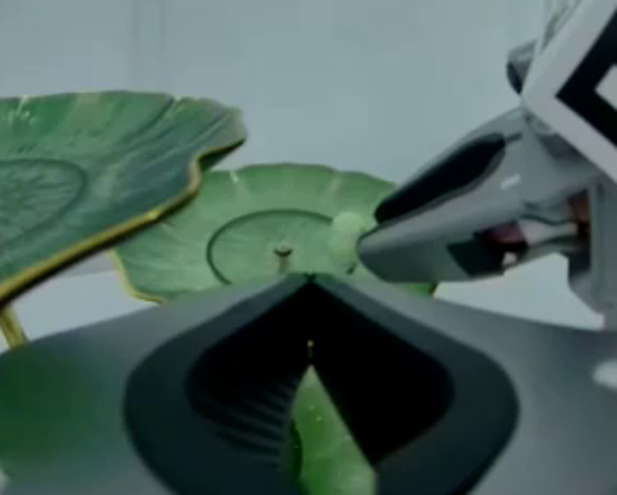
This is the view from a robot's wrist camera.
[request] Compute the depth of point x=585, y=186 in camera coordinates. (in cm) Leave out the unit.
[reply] 9.1
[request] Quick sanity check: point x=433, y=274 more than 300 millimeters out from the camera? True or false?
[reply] false
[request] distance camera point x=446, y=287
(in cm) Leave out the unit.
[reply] 43.7
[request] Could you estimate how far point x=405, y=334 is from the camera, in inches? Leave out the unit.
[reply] 3.1
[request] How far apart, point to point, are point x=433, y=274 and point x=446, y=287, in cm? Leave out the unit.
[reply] 31.6
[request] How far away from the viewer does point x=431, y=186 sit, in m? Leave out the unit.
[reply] 0.188
